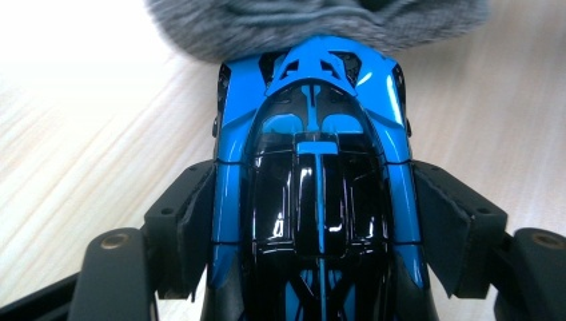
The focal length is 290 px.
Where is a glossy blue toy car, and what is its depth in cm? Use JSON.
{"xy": [317, 257], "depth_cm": 6.9}
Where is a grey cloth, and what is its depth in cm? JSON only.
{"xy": [223, 30], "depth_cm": 9.0}
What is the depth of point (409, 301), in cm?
6.9
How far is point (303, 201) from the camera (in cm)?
7.3
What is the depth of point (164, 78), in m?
0.19
